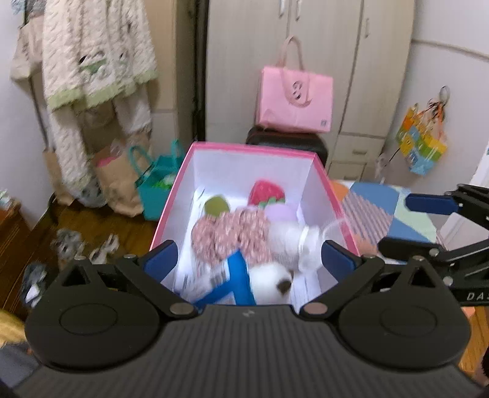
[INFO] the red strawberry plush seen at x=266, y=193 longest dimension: 5.9 cm
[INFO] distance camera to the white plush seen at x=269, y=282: 21.5 cm
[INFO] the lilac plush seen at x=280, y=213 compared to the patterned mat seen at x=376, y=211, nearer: the lilac plush
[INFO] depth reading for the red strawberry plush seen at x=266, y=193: 37.1 cm
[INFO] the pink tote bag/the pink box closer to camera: the pink box
